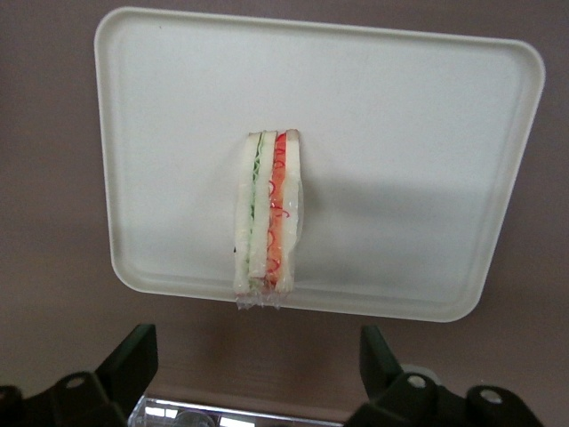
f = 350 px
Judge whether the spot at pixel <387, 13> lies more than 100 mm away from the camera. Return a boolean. True
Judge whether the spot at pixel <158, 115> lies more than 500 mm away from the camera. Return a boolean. False
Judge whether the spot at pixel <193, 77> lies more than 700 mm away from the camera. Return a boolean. False
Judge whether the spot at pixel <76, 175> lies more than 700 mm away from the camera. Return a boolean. False
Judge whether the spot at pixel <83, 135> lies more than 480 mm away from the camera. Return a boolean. False
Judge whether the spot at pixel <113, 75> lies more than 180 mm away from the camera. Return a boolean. True
